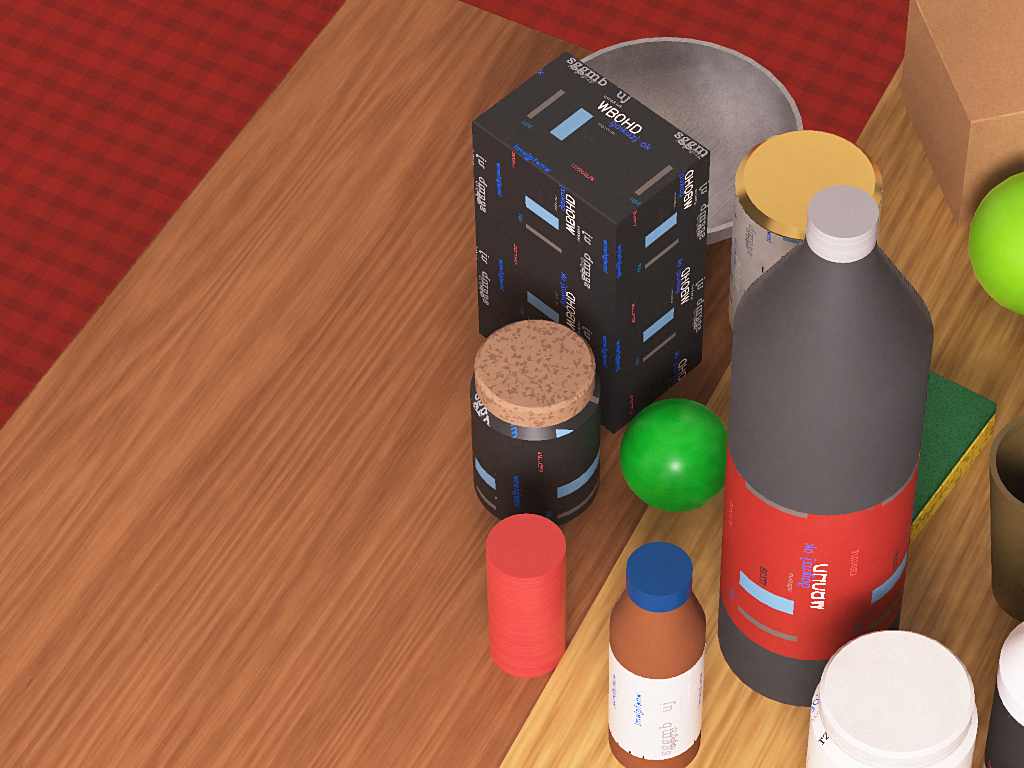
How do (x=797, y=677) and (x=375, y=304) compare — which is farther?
(x=375, y=304)

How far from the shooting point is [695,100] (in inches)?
77.78

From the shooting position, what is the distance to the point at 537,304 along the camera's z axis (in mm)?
1825

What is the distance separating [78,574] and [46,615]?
0.03m

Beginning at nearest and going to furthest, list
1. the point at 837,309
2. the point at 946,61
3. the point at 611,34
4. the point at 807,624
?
the point at 837,309
the point at 807,624
the point at 946,61
the point at 611,34

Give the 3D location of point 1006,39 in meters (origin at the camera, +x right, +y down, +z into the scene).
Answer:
(0.261, -0.182, 1.900)

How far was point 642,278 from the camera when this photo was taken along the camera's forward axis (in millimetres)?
1772

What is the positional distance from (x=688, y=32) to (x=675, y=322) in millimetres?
1525

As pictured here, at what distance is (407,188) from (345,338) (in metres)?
0.11

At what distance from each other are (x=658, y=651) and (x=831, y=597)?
0.09 metres

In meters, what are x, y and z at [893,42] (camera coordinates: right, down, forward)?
(0.350, -0.313, 3.309)

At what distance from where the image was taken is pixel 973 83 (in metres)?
1.88

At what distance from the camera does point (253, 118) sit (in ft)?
6.53

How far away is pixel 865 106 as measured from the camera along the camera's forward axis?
326.0 centimetres

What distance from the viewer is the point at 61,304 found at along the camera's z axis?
10.261 feet

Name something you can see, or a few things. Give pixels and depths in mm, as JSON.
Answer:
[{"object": "bottle", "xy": [820, 450], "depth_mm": 1581}, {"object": "box", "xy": [594, 228], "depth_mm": 1737}]

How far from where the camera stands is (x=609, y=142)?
5.750 feet
